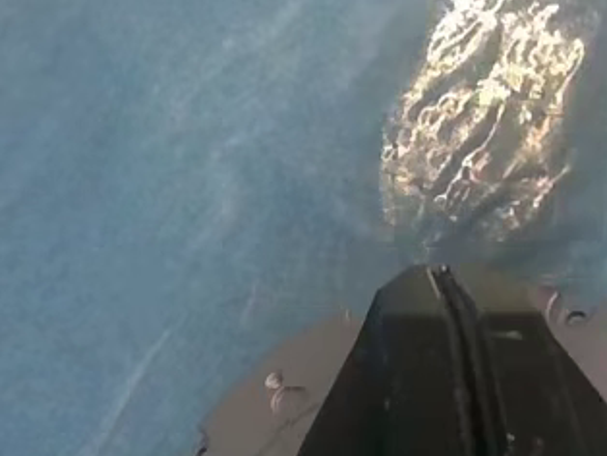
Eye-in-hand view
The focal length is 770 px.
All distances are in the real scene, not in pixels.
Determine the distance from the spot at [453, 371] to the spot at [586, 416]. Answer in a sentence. I get 1.3 centimeters.
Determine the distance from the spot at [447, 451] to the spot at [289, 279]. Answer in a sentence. I get 13.8 centimeters.
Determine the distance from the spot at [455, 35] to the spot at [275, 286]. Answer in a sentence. I get 12.4 centimeters.
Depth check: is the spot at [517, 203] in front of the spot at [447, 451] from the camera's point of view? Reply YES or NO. NO.
